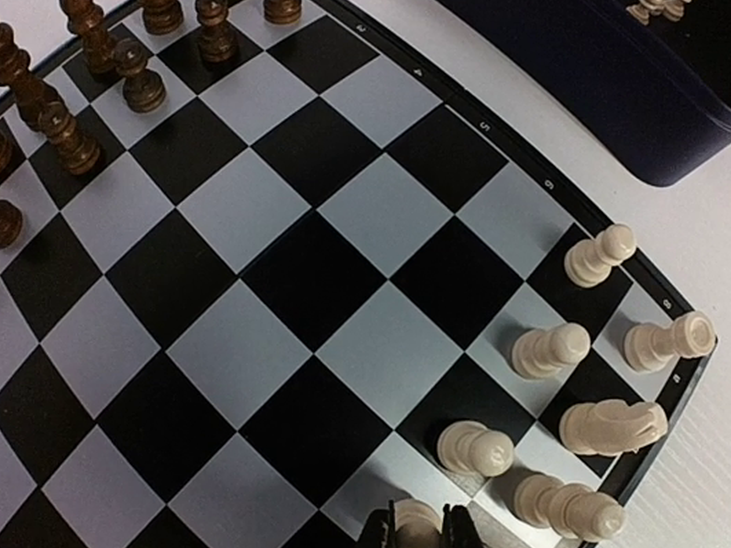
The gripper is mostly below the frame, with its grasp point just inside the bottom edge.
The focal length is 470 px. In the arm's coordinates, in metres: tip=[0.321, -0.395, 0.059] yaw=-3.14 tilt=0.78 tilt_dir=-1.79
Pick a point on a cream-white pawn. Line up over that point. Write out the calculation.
Cream-white pawn: at (415, 530)
Going straight down, the gripper lands at: (415, 529)
Gap right in the picture: about 0.000 m
Gap up in the picture: about 0.000 m
Picture right, in the arm's axes = (cos(yaw), sin(yaw)) = (cos(-3.14), sin(-3.14)) = (-1.000, -0.002)
Picture up, in the arm's axes = (-sin(yaw), cos(yaw)) = (0.002, -1.000)
Move = gap right * picture right + gap up * picture up = 0.000 * (-1.000, -0.002) + 0.000 * (0.002, -1.000) = (0.000, 0.000) m
Target = tip + move = (0.321, -0.395) + (0.000, 0.000) = (0.321, -0.395) m
Length of the move = sqrt(0.000^2 + 0.000^2) = 0.000 m
Lined up before the move (within 0.02 m)? 0.000 < 0.02, so yes
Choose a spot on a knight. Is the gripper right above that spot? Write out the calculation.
Knight: at (610, 427)
Going straight down, the gripper lands at: (415, 529)
Gap right in the picture: about 0.054 m
Gap up in the picture: about 0.022 m
Picture right, in the arm's axes = (cos(yaw), sin(yaw)) = (cos(-3.14), sin(-3.14)) = (-1.000, -0.002)
Picture up, in the arm's axes = (-sin(yaw), cos(yaw)) = (0.002, -1.000)
Move = gap right * picture right + gap up * picture up = 0.054 * (-1.000, -0.002) + 0.022 * (0.002, -1.000) = (-0.054, -0.022) m
Target = tip + move = (0.321, -0.395) + (-0.054, -0.022) = (0.267, -0.417) m
Length of the move = sqrt((-0.054)^2 + (-0.022)^2) = 0.058 m
Lined up (within 0.02 m)? 0.058 >= 0.02, so no
